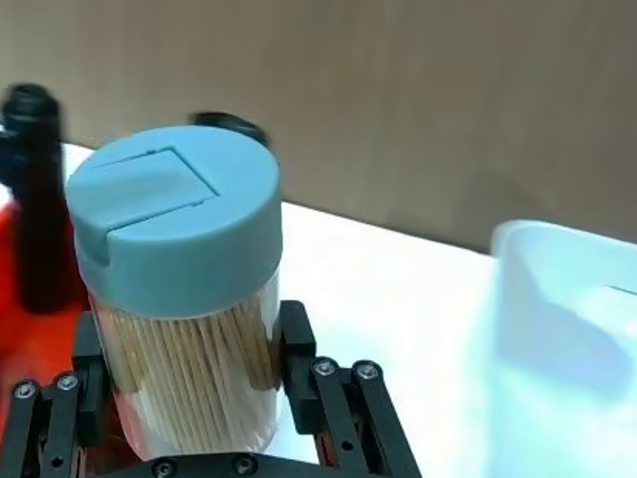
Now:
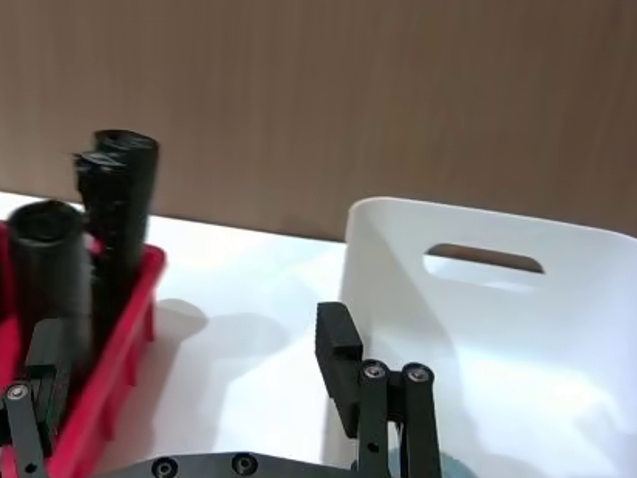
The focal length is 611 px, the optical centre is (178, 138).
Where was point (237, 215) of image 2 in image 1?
[334, 200]
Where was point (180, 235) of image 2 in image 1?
hidden
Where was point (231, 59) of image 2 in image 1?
[350, 23]
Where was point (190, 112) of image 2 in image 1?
[294, 80]
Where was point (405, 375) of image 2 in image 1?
on the gripper
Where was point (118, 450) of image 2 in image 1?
hidden
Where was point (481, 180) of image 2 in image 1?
out of view
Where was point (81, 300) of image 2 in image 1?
hidden
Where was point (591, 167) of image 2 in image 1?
out of view
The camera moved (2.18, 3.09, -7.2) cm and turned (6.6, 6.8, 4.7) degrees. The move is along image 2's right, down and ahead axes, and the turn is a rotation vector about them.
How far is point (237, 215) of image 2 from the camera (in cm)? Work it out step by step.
In image 1: (334, 200)
Lens distortion: small
With the camera's turn undone = (334, 200) rotated by (-6.6, -6.8, -4.7) degrees = (268, 260)
Shift in y = 260 - 215 = 45 px
Pixels from centre = 260 - 138 = 122 px
Depth = (focal length * move down - pixels from centre * move ahead) / shift = (611 * 3.09 - 122 * (-7.2)) / 45 = (1887.99 - (-878.4)) / 45 = 2766.39 / 45 = 61.5 cm
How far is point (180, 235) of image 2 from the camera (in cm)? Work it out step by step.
In image 1: hidden, so can't triangulate
Estimated depth: about 61.0 cm
